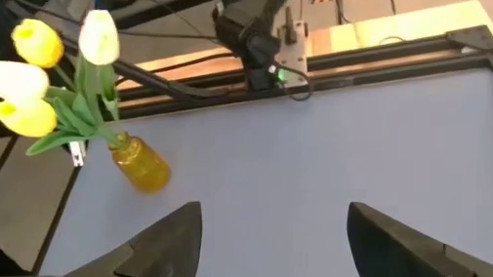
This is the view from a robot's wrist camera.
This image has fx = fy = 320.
Determine whether the broad leaf seen at (59, 138) is within 20 centimetres of the end-effector fingertips.
No

How far am I from the white tulip seen at (100, 48), measured at the fingertips? In cm, please.
24.4 centimetres

